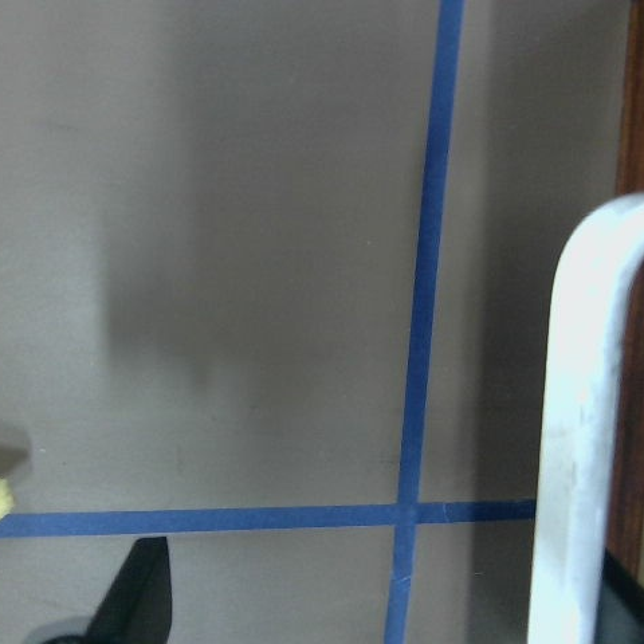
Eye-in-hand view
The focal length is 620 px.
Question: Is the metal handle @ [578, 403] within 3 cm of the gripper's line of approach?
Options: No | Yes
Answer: No

